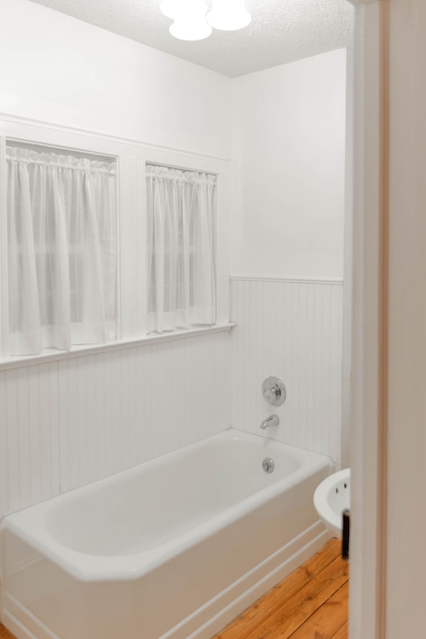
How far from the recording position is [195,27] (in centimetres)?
206

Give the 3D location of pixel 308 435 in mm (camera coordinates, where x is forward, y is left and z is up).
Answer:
(3146, -549, -665)

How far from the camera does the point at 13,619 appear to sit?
88.7 inches

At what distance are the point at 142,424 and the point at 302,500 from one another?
92 cm

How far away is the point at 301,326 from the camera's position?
123 inches

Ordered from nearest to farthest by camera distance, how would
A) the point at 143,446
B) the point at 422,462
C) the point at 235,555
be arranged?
the point at 422,462
the point at 235,555
the point at 143,446

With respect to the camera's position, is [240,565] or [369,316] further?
[240,565]

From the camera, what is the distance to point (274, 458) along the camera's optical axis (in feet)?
10.5

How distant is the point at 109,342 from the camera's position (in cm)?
272

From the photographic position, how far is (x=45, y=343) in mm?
2514

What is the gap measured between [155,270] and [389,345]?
2.33 metres

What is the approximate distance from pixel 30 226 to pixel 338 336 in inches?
65.2

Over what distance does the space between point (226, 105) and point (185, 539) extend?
242 cm

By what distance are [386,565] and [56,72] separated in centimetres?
239

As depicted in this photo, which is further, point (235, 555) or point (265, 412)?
point (265, 412)

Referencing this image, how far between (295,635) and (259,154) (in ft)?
8.09

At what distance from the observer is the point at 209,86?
3.15 meters

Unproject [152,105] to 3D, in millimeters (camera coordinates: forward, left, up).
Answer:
(2843, 313, 1099)

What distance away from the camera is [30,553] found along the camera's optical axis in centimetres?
214

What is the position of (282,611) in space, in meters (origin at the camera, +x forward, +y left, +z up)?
(2.37, -0.30, -1.28)

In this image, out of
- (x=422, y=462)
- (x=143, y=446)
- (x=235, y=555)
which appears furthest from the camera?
(x=143, y=446)

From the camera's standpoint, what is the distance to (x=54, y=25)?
7.91ft
